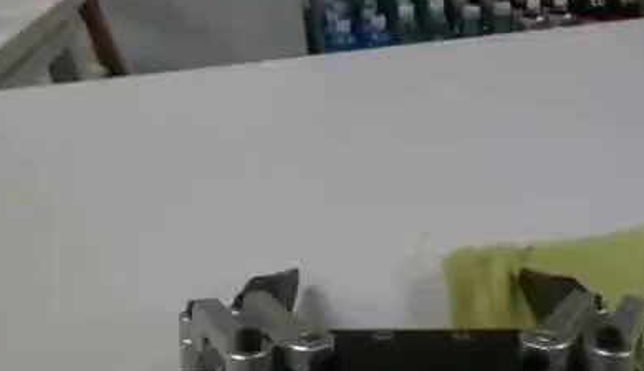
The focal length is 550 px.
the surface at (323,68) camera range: 42.5cm
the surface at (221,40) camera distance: 175.1cm
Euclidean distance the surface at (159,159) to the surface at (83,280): 10.0cm
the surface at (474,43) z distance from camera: 43.6cm
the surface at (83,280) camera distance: 25.8cm
